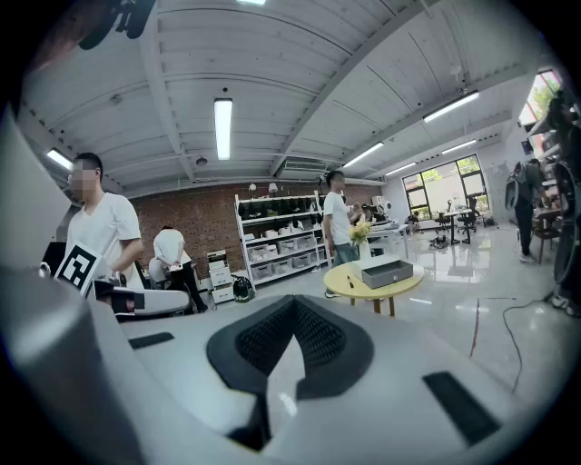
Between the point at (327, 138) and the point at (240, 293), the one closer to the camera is the point at (240, 293).
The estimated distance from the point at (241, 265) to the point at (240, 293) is 1.05m.
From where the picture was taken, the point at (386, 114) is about 1.88m away.
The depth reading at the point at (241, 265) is 3.10m.
